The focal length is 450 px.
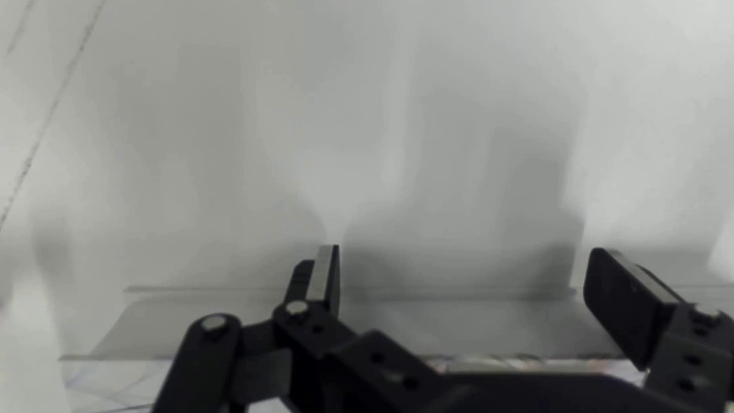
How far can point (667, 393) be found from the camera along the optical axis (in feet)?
0.26

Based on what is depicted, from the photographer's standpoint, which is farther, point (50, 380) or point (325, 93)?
point (50, 380)

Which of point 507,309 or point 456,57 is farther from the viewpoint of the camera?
point 507,309

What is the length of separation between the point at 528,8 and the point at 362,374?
0.12 meters

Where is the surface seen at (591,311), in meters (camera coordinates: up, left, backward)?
(-0.039, -0.083, -0.166)

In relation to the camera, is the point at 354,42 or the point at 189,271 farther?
the point at 189,271

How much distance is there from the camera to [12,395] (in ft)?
0.60

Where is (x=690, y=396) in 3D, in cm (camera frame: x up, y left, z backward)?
(-3.4, -5.7, -7.9)

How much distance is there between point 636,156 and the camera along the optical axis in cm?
15.2

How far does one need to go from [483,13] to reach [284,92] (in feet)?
0.22

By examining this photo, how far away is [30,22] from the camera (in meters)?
0.14

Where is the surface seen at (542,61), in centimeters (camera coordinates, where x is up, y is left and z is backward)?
(4.6, -5.5, -14.3)

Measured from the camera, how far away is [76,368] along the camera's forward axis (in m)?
0.14

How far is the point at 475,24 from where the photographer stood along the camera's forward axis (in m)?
0.14

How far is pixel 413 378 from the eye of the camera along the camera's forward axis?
8.4 cm

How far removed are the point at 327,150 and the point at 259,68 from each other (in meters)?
0.03

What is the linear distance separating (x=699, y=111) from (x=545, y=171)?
0.05 meters

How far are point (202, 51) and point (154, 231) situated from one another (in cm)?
6.5

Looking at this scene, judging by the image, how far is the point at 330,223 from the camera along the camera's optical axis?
0.525 feet

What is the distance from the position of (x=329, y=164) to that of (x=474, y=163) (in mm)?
49

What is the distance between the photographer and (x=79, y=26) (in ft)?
0.46
